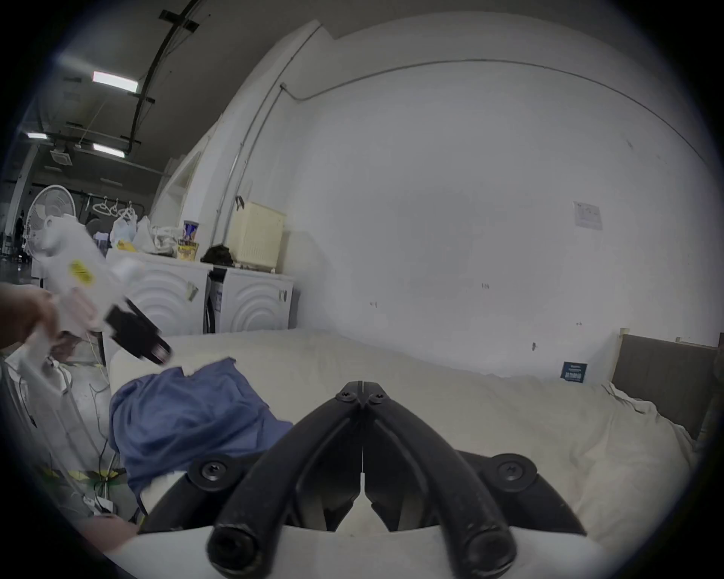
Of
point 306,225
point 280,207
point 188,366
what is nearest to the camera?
point 188,366

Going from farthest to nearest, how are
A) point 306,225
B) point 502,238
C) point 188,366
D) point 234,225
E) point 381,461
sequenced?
point 306,225 > point 234,225 > point 502,238 > point 188,366 > point 381,461

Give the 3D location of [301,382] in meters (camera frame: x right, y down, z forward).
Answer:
(-0.188, 0.289, 0.614)

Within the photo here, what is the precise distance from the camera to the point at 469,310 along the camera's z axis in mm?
1068

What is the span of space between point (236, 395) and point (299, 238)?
1.454 meters

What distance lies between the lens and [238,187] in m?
1.734

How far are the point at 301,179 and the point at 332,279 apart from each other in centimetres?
104.0

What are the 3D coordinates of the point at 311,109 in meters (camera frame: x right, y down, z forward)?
(-0.591, -2.124, 1.893)

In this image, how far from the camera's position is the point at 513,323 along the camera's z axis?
94.8 cm

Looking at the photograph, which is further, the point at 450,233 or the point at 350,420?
the point at 450,233

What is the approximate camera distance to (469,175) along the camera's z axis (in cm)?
109.6

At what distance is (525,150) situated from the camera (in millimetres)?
910

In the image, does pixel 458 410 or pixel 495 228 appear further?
pixel 495 228

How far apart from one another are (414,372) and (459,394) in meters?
0.233

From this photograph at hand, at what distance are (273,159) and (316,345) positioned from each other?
2.138 m

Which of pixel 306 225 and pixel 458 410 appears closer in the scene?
pixel 458 410

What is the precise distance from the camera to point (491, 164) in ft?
3.372

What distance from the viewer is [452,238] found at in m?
1.138

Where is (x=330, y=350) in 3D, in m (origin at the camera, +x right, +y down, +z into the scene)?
(-0.152, 0.294, 1.008)

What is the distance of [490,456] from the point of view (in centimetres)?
32.3

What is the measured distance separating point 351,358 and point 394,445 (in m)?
0.909

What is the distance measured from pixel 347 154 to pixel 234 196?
1.158 m

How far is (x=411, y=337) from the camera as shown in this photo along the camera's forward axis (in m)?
1.206
